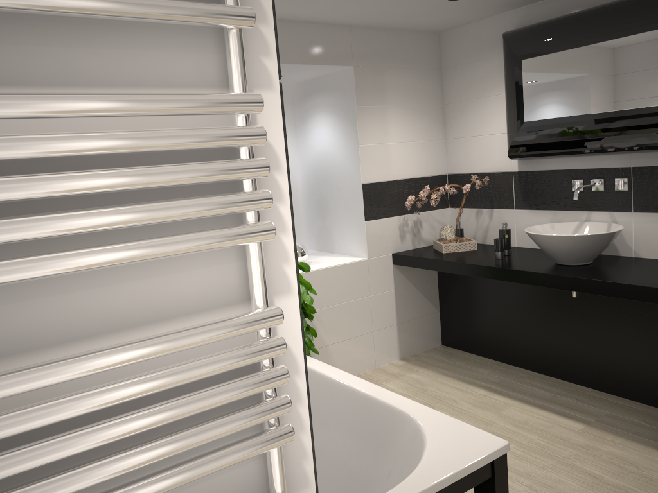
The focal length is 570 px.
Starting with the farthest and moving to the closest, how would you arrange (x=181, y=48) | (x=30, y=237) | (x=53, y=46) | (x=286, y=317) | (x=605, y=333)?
(x=605, y=333) → (x=286, y=317) → (x=181, y=48) → (x=53, y=46) → (x=30, y=237)

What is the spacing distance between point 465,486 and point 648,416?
212 cm

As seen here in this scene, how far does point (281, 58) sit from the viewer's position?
3731 millimetres

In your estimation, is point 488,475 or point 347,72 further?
point 347,72

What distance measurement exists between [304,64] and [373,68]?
1.97 feet

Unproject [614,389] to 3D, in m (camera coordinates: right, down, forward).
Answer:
(1.77, 1.01, 3.53)

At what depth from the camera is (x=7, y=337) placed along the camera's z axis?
20.6 inches

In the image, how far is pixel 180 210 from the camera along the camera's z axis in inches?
22.0

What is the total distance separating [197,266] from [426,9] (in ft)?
11.7

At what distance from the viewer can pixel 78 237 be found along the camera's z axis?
55cm

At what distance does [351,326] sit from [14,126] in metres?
3.77

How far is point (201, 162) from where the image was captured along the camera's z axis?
1.90 ft

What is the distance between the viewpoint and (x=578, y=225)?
3699 mm

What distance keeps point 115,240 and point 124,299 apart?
6cm

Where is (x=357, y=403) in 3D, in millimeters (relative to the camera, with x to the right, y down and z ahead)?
(114, 701, 2271)

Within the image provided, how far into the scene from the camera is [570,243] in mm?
3274

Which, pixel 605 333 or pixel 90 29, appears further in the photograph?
pixel 605 333

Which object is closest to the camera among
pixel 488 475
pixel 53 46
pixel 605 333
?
pixel 53 46

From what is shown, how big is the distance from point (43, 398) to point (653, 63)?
335 cm

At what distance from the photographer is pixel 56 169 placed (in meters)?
0.54

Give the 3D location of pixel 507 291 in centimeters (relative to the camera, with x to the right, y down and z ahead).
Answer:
(129, 46, 411)

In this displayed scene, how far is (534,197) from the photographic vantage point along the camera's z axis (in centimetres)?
403
